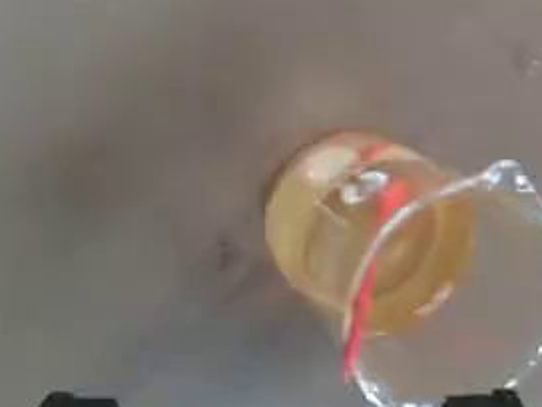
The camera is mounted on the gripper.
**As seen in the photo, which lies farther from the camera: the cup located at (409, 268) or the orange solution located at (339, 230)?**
The cup.

